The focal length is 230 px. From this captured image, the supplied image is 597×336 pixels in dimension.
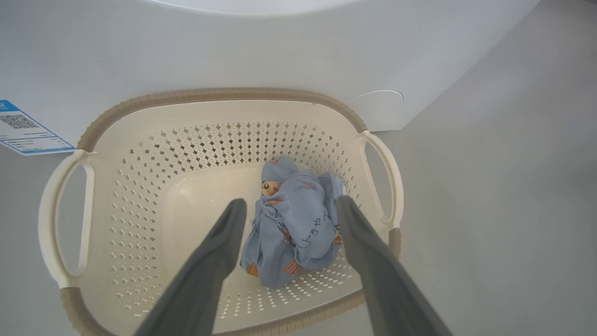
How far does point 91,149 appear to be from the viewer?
0.698 ft

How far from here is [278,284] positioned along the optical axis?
0.27 m

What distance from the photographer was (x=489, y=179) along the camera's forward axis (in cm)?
45.9

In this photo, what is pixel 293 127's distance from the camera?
317mm

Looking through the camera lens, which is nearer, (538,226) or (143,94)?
(143,94)

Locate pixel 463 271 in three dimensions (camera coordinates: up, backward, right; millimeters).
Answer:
(-176, -361, 261)

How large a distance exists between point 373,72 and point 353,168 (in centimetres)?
12.1

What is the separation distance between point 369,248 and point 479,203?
0.48 m

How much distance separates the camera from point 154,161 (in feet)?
0.98

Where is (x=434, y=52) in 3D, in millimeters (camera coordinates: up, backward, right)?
(129, -268, 158)

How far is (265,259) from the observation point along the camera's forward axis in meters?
0.27

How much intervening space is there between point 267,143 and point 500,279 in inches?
17.13

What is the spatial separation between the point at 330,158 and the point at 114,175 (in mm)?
257

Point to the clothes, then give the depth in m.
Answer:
[294,224], 0.254 m

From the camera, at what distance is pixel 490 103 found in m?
0.57

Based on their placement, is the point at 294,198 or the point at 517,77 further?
the point at 517,77

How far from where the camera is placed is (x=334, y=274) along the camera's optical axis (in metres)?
0.27

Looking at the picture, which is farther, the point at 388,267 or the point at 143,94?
the point at 143,94
